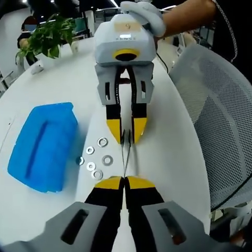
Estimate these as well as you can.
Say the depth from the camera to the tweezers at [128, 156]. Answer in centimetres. 18.4 centimetres
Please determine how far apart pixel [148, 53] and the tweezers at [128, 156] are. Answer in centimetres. 15.5 centimetres
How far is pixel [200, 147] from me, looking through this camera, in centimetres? 18.4 centimetres
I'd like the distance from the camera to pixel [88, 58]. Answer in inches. 19.6 inches
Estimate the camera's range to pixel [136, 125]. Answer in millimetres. 172 millimetres
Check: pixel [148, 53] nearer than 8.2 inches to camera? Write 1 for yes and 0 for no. 1
